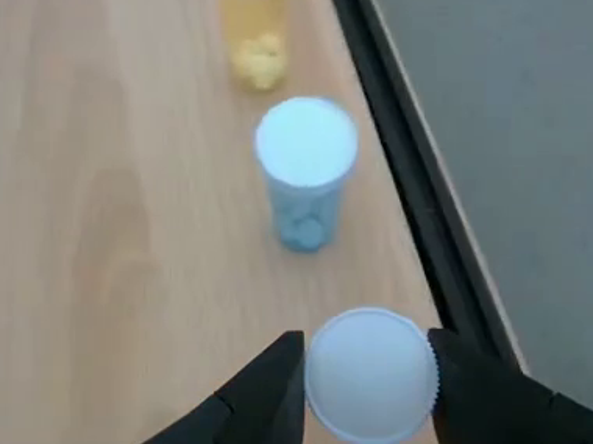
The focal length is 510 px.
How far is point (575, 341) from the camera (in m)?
1.097
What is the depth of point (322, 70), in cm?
21.1
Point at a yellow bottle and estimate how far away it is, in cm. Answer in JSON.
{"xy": [247, 17], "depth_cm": 16.6}
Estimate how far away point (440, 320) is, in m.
0.192
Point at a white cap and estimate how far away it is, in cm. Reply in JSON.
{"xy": [369, 359], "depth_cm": 9.9}
